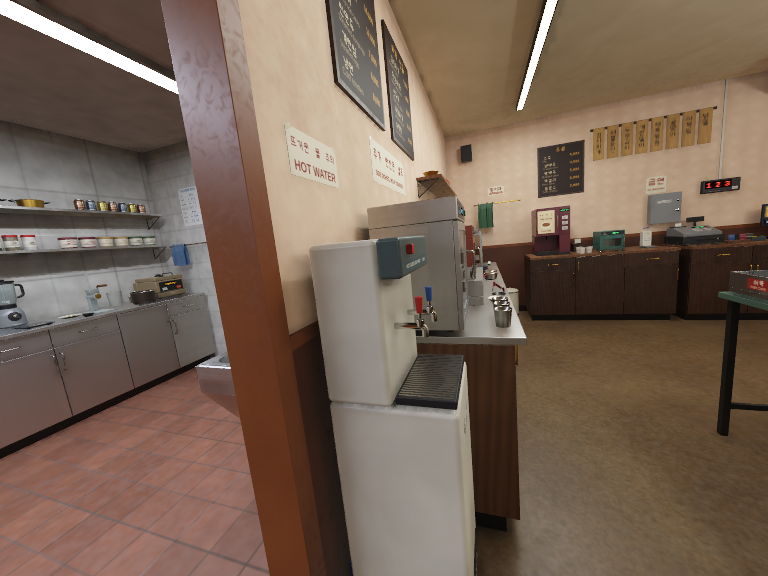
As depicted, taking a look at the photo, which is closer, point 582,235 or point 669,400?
point 669,400

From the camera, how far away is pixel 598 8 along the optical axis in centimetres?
201.5

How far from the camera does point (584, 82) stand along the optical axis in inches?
120.66

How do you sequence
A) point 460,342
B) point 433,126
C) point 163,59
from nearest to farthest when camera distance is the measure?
point 460,342 → point 163,59 → point 433,126

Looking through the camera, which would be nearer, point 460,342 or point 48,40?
point 460,342

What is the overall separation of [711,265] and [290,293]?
14.745ft

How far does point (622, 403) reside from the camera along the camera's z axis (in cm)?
198.5

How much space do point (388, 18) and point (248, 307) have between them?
6.603 ft

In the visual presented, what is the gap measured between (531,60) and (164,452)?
13.334ft

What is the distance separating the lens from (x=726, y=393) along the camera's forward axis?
157.6 cm

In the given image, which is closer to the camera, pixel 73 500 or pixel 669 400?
pixel 73 500

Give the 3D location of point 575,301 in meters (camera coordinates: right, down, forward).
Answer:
(2.392, 0.169, 3.670)

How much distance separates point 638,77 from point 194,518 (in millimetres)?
5154

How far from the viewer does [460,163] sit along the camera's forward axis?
4344mm

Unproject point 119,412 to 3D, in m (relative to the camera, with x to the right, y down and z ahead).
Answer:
(-2.293, 1.079, 2.547)

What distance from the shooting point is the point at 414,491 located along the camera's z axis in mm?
788

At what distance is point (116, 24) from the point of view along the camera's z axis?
63.62 inches

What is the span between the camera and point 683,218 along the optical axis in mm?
3654

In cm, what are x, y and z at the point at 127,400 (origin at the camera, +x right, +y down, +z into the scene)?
(-241.1, 105.7, 276.2)

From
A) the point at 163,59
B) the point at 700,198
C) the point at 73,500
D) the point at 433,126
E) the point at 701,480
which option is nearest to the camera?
the point at 701,480

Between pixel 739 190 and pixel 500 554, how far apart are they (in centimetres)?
489.3

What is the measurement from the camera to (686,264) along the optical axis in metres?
3.30

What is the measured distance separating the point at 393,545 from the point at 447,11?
277.4 centimetres
